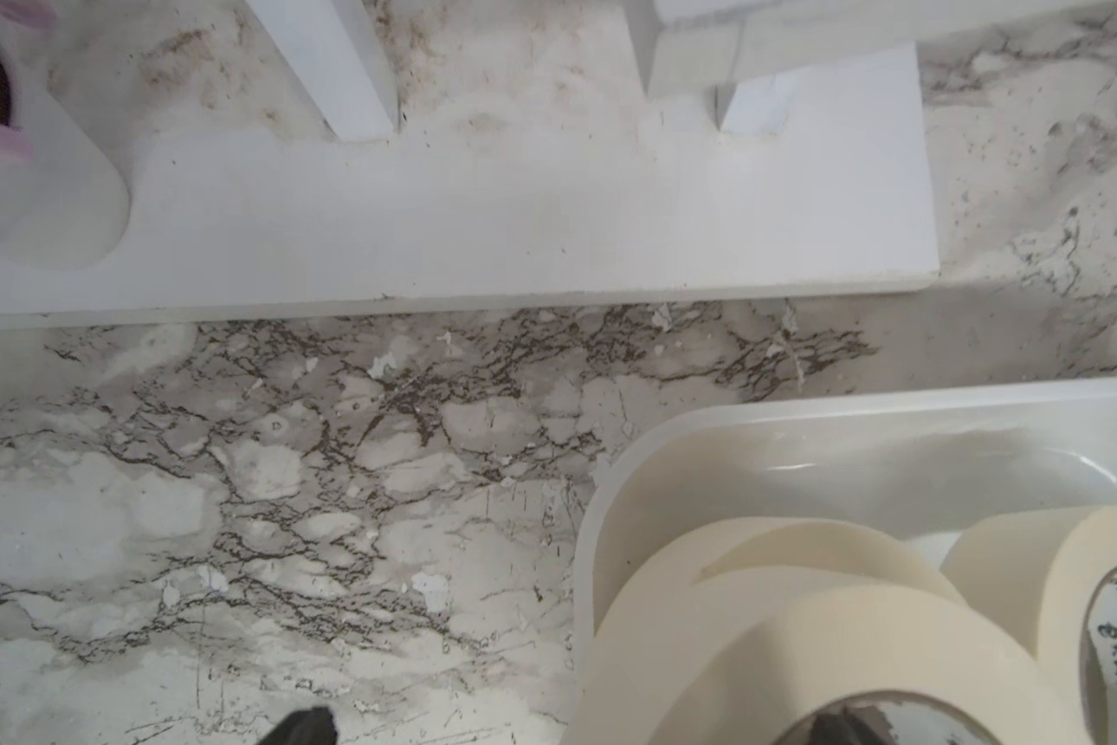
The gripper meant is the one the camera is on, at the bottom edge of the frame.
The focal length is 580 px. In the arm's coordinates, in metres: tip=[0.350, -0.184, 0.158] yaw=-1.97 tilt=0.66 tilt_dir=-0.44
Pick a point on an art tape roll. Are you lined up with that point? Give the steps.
Art tape roll: pixel (1094, 584)
Going straight down, the gripper lands at: (558, 616)
Offset right in the picture ≈ 0.161 m
Offset up in the picture ≈ 0.018 m
Picture right, in the arm's axes = (cos(yaw), sin(yaw)) = (cos(-1.97), sin(-1.97)) = (-0.389, -0.921)
Picture up, in the arm's axes = (-sin(yaw), cos(yaw)) = (0.921, -0.389)
Move = offset right × picture right + offset up × picture up = 0.161 × (-0.389, -0.921) + 0.018 × (0.921, -0.389) = (-0.046, -0.155) m
Goal = tip + move = (0.350, -0.184) + (-0.046, -0.155) = (0.304, -0.339) m
Length of the move = √((-0.046)² + (-0.155)²) = 0.162 m
Lined up (within 0.02 m)? 0.162 ≥ 0.02, so no
